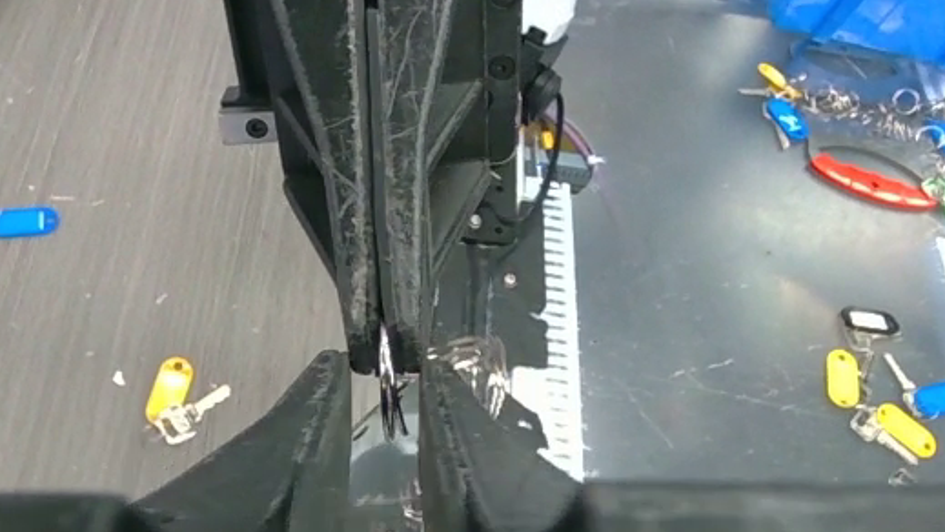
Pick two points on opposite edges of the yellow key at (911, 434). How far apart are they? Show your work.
True span ≈ 5.1 cm
Edge pixels: (877, 408), (935, 452)
Apparent span = √((935 - 877)² + (452 - 408)²) = 73 px
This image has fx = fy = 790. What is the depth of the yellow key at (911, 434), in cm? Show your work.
Distance = focal length · true span / apparent span = 790 · 5.1 / 73 = 55.2 cm
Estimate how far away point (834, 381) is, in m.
0.601
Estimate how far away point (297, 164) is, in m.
0.200
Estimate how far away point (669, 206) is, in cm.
66.7
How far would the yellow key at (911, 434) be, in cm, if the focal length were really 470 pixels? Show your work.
Distance = focal length · true span / apparent span = 470 · 5.1 / 73 = 32.8 cm
